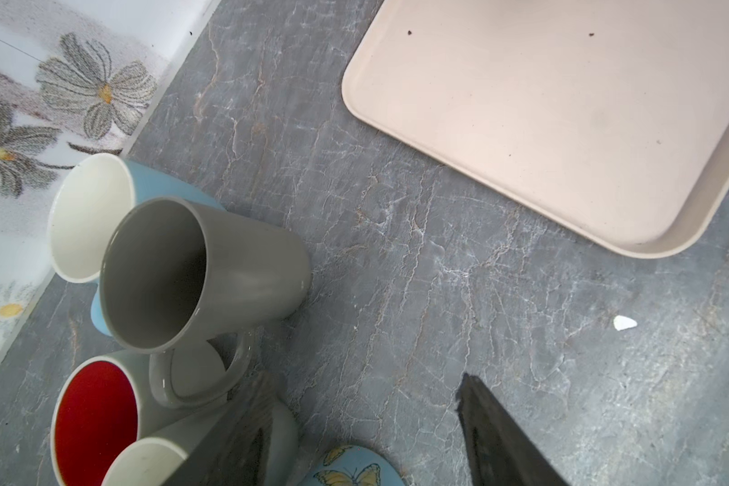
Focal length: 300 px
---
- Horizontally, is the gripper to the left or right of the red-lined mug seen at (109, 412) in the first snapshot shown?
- Right.
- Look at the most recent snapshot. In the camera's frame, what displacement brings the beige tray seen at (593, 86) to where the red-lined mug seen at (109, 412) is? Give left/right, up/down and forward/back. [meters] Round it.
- Left by 0.36 m; down by 0.23 m; forward by 0.01 m.
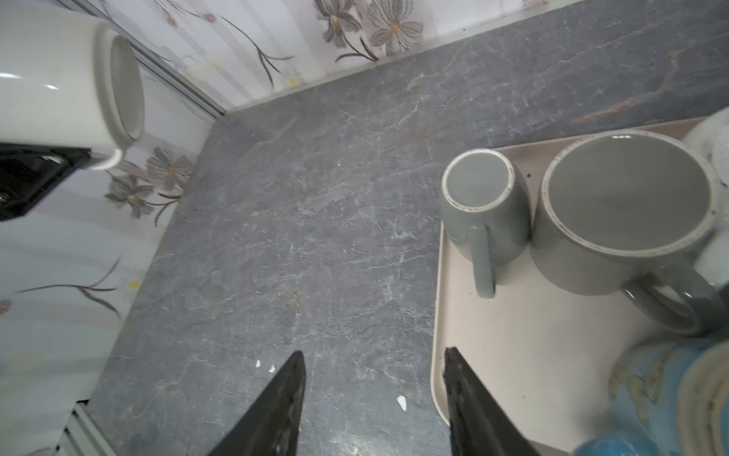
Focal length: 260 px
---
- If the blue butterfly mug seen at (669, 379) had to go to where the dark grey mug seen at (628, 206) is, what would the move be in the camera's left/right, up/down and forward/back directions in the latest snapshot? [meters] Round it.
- Left by 0.00 m; up by 0.08 m; forward by 0.02 m.
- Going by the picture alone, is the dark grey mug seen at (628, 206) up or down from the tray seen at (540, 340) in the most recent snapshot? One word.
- Up.
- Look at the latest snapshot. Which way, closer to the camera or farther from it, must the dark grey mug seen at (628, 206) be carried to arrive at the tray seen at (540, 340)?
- Farther.
